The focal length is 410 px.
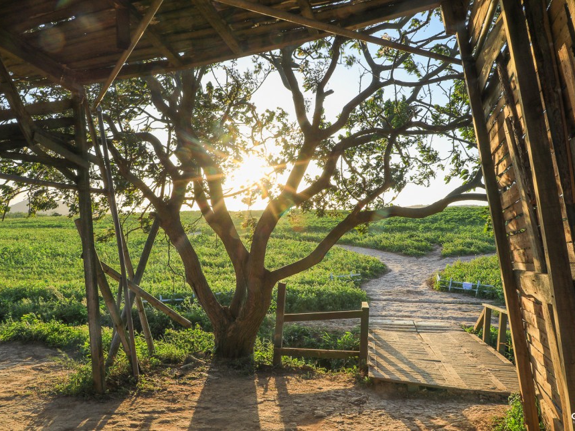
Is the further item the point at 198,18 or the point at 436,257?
the point at 436,257

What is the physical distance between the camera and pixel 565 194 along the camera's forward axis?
237cm

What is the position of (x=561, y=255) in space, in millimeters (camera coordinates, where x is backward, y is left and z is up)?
(-2317, -1578, -229)

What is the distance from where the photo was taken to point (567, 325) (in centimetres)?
229

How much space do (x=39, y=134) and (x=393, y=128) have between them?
242 inches

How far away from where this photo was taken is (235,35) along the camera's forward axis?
3900 millimetres

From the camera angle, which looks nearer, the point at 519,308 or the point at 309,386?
the point at 519,308

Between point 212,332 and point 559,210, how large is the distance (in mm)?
9870

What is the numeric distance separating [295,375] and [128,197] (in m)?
5.18

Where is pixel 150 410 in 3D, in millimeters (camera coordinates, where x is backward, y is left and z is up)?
(-5562, 1854, -2654)

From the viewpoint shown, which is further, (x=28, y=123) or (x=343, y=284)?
(x=343, y=284)

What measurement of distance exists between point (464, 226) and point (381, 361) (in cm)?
3623

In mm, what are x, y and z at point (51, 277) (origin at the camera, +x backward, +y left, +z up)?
(-19601, 11273, -2959)

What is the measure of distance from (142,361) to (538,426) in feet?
20.3

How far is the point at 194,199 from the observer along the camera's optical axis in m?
8.53

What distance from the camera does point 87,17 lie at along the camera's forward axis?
12.1 ft

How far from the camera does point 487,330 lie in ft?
29.4

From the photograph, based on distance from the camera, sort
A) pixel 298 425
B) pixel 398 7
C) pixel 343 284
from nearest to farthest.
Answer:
pixel 398 7, pixel 298 425, pixel 343 284

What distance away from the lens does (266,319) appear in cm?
1362

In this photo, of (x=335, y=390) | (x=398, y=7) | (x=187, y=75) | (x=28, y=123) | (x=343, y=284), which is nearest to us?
(x=398, y=7)

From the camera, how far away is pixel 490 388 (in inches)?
238

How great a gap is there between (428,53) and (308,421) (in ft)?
15.5

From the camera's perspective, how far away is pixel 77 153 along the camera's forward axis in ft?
18.3
